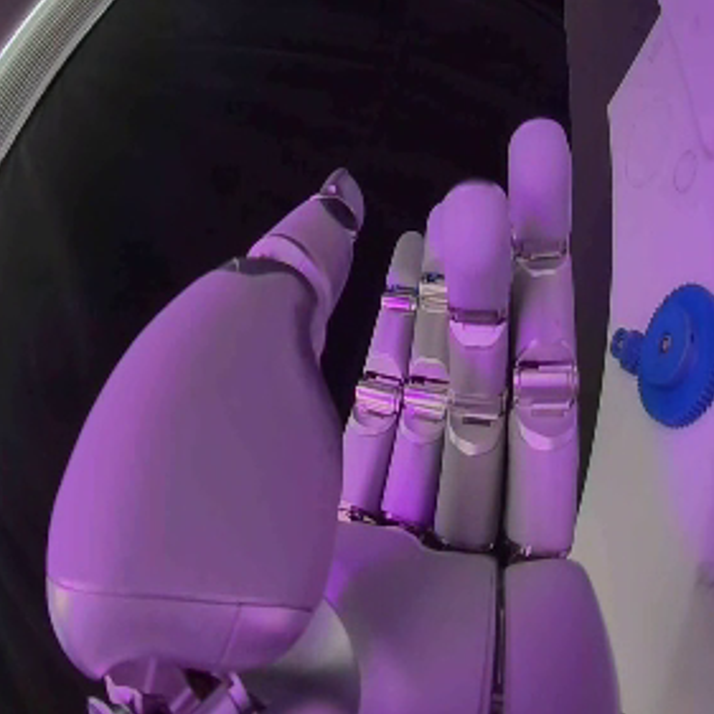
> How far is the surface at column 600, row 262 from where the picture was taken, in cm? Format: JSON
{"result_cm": 25.7}
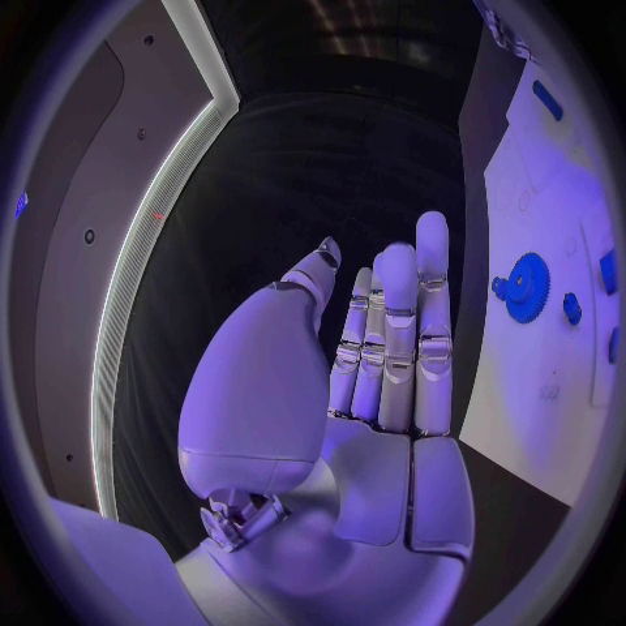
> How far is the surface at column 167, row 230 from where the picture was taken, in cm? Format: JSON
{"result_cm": 90.9}
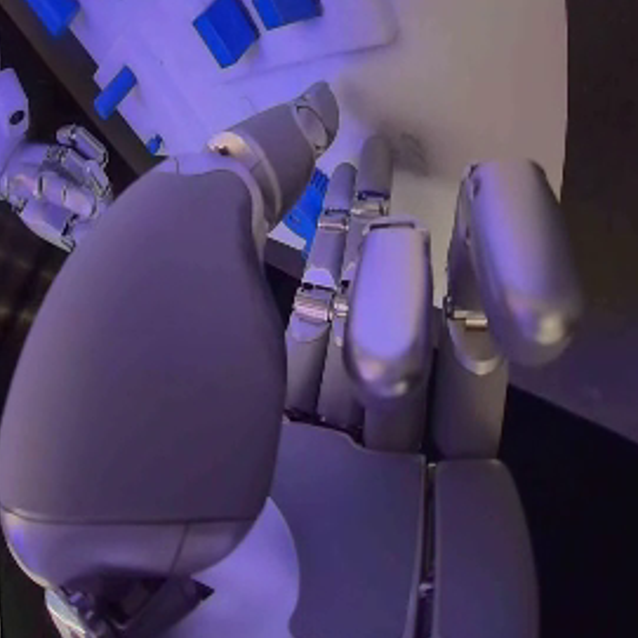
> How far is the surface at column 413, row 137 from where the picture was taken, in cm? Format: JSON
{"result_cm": 12.9}
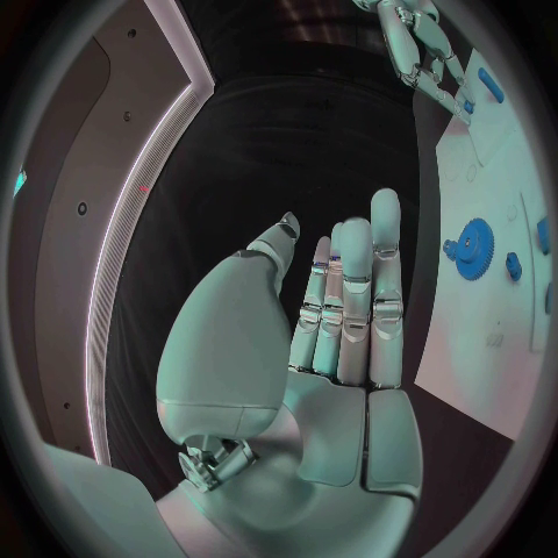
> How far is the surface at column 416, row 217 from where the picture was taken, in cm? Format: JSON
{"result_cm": 48.7}
